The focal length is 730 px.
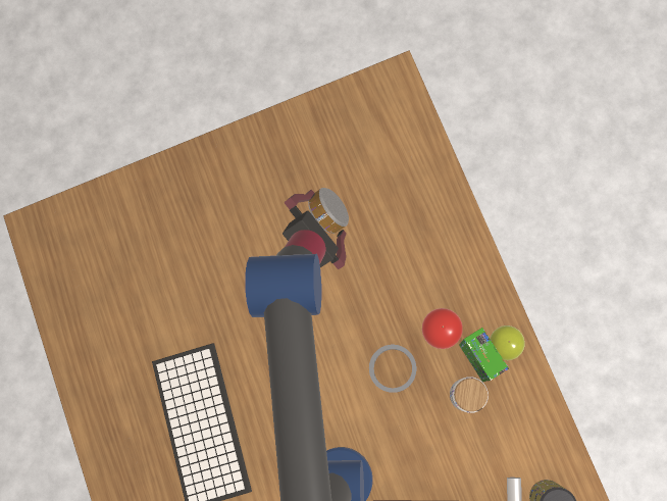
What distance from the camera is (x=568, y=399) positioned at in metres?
2.085

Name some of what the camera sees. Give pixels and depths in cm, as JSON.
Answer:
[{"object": "jar", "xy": [468, 395], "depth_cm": 127.2}, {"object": "can", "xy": [328, 210], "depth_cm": 134.4}, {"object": "keyboard", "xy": [201, 427], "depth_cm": 144.3}]

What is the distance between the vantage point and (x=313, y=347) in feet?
3.527

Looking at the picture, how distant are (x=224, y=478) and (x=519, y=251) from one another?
1.173 meters

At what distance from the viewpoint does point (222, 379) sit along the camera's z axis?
1.466 m

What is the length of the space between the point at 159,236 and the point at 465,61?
4.063 feet

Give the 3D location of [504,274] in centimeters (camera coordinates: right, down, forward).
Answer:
(34.2, 4.9, 145.0)

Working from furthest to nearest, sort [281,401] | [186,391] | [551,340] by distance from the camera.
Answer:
[551,340]
[186,391]
[281,401]

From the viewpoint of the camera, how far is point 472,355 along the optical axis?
1.299m

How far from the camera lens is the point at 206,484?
55.91 inches

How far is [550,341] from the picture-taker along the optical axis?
212.3 centimetres

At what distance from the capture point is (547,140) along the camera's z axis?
2.241 m

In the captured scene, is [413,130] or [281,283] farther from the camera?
[413,130]

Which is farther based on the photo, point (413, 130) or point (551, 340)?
point (551, 340)

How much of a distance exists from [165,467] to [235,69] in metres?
1.392

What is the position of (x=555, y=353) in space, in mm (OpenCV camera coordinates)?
(651, 302, 2114)

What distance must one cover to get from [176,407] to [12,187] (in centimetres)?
130.3

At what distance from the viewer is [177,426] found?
1.449 meters
